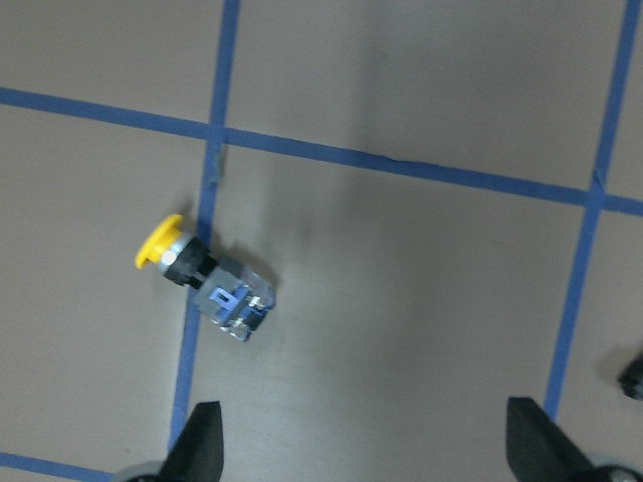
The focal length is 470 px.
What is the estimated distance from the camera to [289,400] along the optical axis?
0.317 m

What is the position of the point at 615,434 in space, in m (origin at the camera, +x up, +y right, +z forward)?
(-0.132, 0.200, 0.319)

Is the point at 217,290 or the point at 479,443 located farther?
the point at 479,443

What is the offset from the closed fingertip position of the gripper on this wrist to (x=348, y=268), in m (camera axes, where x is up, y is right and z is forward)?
(0.040, 0.003, 0.148)

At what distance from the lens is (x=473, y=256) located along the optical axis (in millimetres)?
307

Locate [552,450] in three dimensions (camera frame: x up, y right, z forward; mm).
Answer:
(-52, 57, 115)

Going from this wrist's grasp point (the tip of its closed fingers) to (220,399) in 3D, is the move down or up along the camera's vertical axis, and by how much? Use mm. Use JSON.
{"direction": "down", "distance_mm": 49}

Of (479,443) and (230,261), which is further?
(479,443)

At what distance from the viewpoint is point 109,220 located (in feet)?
1.003

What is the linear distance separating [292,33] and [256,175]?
9.2 centimetres

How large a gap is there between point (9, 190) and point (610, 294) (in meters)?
0.402

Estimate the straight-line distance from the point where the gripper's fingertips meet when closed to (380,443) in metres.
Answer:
0.181

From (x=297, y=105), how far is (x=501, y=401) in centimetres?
24.0

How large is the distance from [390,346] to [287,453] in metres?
0.102

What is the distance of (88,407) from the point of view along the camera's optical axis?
319 millimetres

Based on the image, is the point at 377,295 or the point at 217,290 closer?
the point at 217,290

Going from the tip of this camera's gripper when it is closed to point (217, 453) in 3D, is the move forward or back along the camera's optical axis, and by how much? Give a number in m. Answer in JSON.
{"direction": "back", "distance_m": 0.021}

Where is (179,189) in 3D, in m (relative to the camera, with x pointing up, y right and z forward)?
(0.035, -0.094, 0.303)

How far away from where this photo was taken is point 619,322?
0.312 meters

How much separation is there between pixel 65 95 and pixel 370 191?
20.4 cm

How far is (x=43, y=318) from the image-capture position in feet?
1.029

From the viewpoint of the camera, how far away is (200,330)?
0.313m

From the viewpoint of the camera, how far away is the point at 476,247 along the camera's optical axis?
306 mm

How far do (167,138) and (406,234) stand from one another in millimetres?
167

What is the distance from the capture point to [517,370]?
31.5 centimetres
